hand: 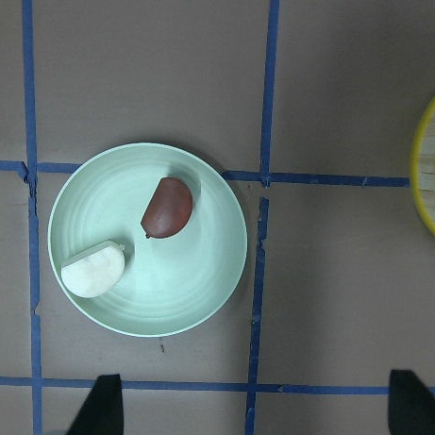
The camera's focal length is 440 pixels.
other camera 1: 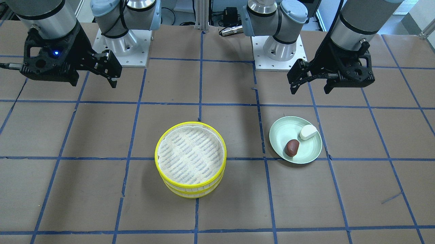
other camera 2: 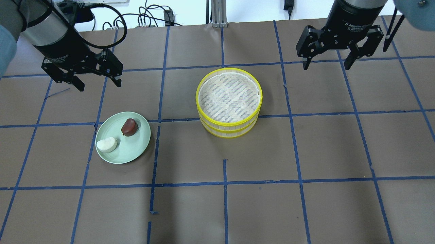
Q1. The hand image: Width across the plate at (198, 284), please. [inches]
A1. 7.9

